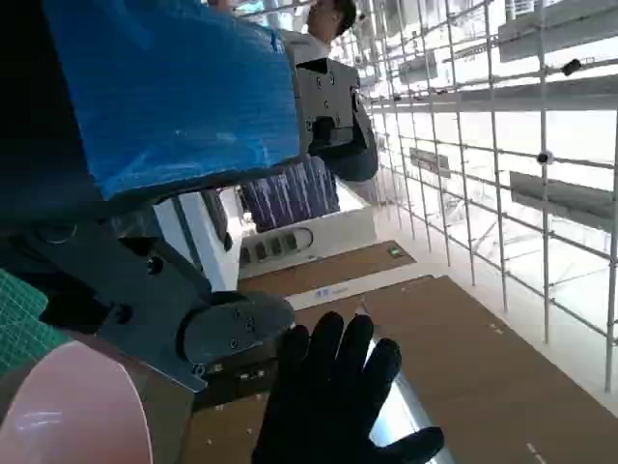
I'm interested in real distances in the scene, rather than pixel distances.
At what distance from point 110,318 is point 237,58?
50 millimetres

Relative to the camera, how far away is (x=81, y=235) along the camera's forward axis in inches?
2.48

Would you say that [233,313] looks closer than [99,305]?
No

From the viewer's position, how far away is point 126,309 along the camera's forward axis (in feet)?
0.234

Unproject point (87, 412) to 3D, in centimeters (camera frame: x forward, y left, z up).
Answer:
(30.1, 17.7, -14.3)

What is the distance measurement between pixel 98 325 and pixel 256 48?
5.5 cm

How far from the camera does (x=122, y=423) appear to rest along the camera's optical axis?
0.308m

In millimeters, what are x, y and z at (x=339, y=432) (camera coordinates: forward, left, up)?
(256, -22, -135)

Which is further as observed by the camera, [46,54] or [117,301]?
[117,301]

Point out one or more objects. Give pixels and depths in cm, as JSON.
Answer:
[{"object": "pink bowl", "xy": [72, 407], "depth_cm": 29.6}]

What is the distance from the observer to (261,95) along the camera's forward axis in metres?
0.063

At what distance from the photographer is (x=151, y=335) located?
7.7 cm

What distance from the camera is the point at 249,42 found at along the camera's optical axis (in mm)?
61

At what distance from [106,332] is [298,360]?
0.754 ft

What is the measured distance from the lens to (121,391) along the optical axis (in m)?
0.307

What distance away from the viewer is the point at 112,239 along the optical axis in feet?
0.226

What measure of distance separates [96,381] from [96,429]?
0.044m

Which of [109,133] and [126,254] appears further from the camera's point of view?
[126,254]
